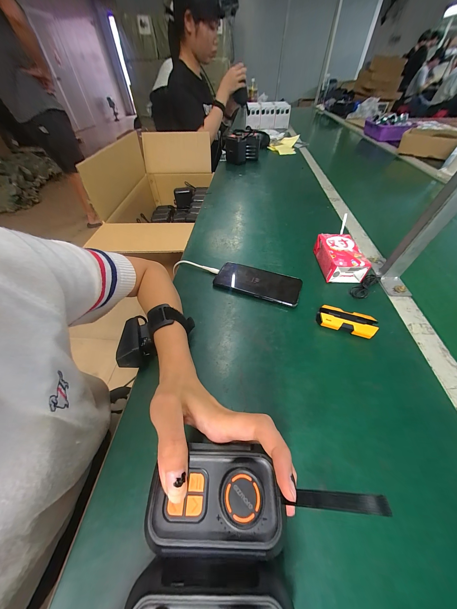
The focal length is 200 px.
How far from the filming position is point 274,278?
0.372 m

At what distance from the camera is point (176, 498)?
11.9cm

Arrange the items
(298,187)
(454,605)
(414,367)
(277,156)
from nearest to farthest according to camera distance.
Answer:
(454,605) < (414,367) < (298,187) < (277,156)

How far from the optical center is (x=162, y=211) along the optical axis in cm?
107.2

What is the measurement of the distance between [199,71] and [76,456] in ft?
5.146

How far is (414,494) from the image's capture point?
7.40 inches

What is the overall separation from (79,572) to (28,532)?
0.189 ft

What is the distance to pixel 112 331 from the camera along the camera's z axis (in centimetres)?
120.2

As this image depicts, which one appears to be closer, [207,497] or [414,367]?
[207,497]

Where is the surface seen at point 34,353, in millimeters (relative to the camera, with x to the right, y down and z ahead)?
(-159, 40, 161)

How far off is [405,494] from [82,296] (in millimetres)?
381

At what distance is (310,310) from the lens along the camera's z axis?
0.335 metres

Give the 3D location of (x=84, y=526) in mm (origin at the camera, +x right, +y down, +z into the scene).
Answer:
(-128, 197, 174)

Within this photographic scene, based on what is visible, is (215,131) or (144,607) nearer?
(144,607)

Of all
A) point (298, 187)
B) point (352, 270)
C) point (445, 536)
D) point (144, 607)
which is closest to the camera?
point (144, 607)

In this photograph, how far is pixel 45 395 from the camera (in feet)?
0.526

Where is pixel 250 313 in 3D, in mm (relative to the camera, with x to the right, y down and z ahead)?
(37, 15, 327)

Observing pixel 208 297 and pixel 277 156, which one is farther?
pixel 277 156

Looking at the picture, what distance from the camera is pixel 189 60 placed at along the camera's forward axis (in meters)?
0.967

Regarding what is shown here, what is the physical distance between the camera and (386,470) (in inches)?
7.79

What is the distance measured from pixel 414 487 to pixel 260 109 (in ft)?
6.083

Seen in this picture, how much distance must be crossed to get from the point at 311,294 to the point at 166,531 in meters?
0.344

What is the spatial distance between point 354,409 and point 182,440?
0.212m
